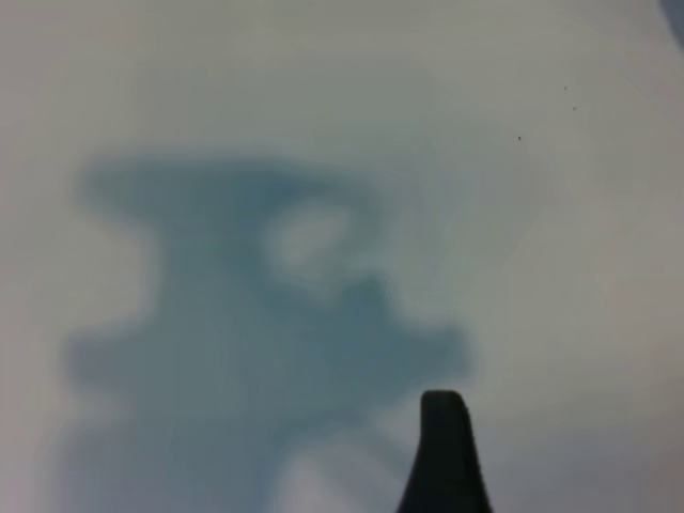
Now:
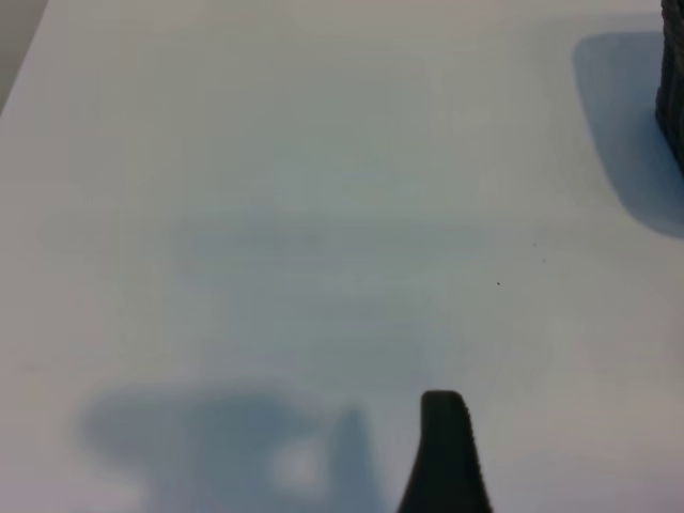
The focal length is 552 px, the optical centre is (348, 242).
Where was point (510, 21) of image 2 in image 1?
out of view
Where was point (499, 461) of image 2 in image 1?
[514, 402]
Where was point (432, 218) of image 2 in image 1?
[452, 108]
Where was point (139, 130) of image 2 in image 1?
out of view
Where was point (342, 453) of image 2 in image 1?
[342, 394]
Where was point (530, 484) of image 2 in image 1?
[545, 427]
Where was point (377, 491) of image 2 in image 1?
[380, 434]
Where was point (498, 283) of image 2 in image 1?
[528, 194]
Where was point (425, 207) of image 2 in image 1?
[445, 93]
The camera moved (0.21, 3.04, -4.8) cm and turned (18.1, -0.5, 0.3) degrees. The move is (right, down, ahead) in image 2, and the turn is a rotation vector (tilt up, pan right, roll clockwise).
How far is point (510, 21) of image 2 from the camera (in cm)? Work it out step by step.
Match in image 1: out of view, so can't triangulate
Depth ≈ 37.2 cm
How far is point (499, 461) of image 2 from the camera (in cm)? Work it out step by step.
Match in image 1: (514, 402)
Lens distortion: small
Corrected for the turn = (514, 402) rotated by (-18.1, 0.5, -0.3) degrees = (548, 618)
Disparity in y = 618 - 461 = 157 px
Pixels from centre = 618 - 242 = 376 px
Depth = (focal length × move down - pixels from centre × move ahead) / disparity = (552 × 3.04 - 376 × (-4.8)) / 157 = (1678.08 - (-1804.8)) / 157 = 3482.88 / 157 = 22.2 cm
